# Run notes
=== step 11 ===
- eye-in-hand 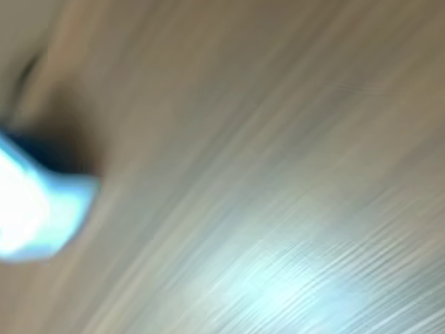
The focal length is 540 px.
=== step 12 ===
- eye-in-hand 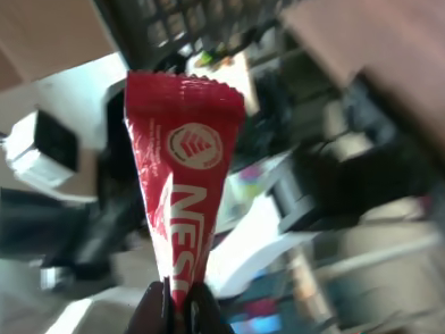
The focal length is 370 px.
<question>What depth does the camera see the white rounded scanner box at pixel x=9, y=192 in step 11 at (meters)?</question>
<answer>0.497</answer>
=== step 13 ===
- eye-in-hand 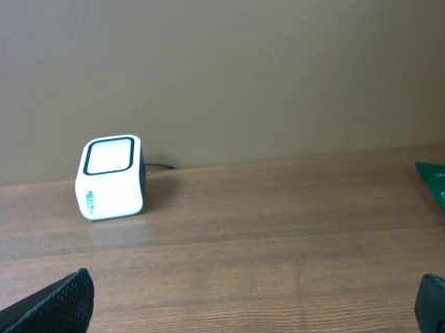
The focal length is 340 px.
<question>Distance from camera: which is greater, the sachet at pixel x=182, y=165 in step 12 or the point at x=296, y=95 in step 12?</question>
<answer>point at x=296, y=95 in step 12</answer>
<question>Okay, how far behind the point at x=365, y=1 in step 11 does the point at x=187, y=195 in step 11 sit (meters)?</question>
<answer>0.123</answer>
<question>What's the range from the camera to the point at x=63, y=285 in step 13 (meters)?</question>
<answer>0.085</answer>
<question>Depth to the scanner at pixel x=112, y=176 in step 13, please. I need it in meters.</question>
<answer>0.500</answer>
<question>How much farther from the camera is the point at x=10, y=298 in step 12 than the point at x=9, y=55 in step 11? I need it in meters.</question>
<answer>2.340</answer>
